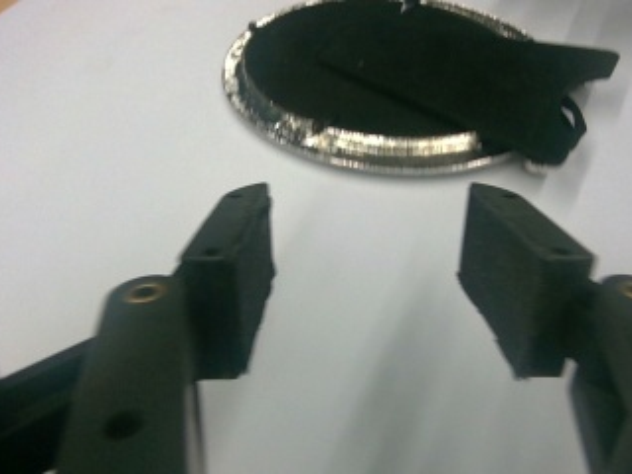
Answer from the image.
Operator: What's the camera depth reading for point (x=324, y=178)?
Options: 5.1 centimetres | 19.1 centimetres | 9.8 centimetres | 2.6 centimetres
Robot: 19.1 centimetres
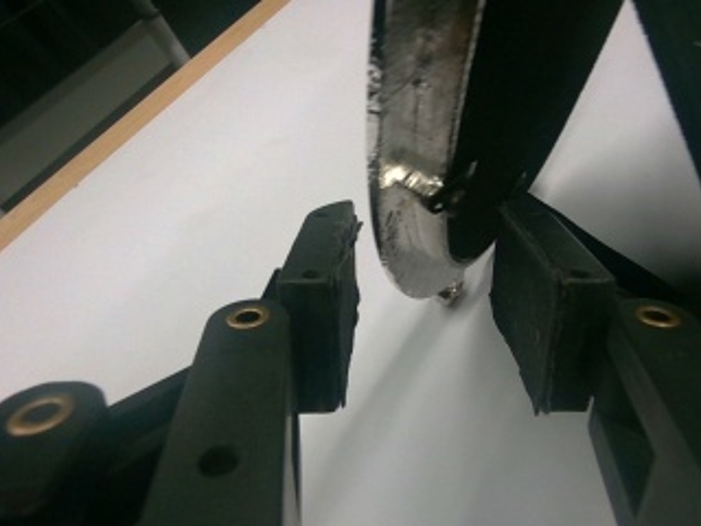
Operator: What's the camera depth reading for point (x=557, y=307)?
Options: 14.7 centimetres | 7.5 centimetres | 3.8 centimetres
Robot: 7.5 centimetres
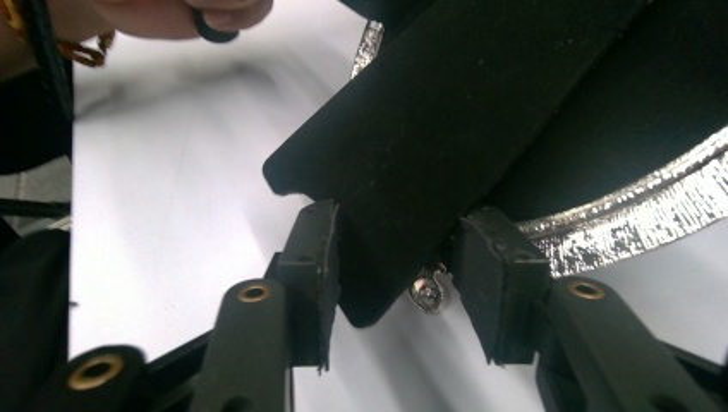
Operator: What's the camera depth reading for point (x=524, y=98)?
Options: 10.9 centimetres | 19.5 centimetres
Robot: 10.9 centimetres
